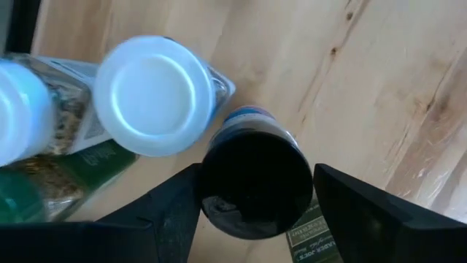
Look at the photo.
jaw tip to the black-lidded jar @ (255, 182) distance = 2 cm
